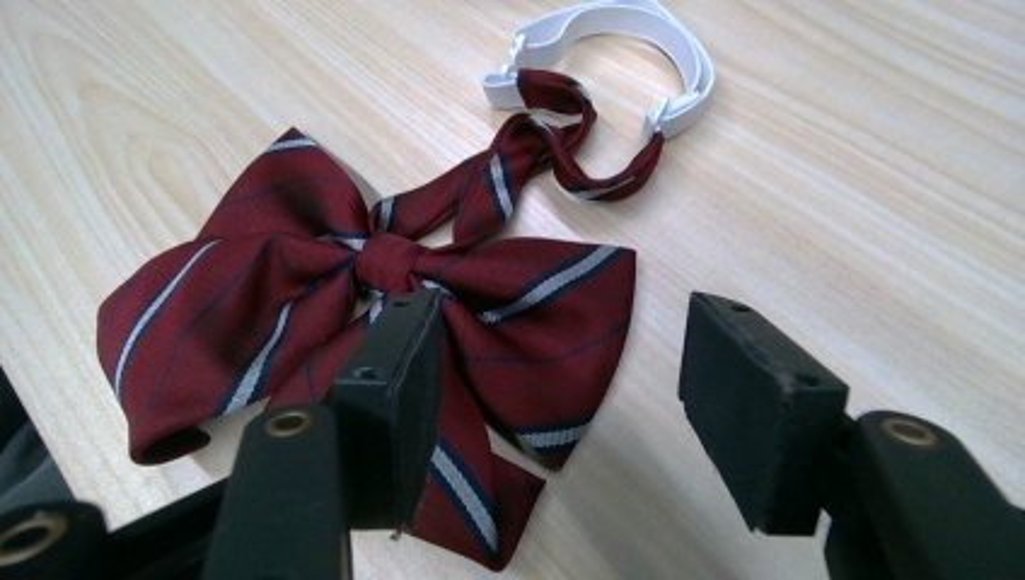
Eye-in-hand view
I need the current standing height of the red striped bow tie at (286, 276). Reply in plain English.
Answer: Its top is 2.0 centimetres up.
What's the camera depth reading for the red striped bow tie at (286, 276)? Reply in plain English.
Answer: Close to 14.3 centimetres.
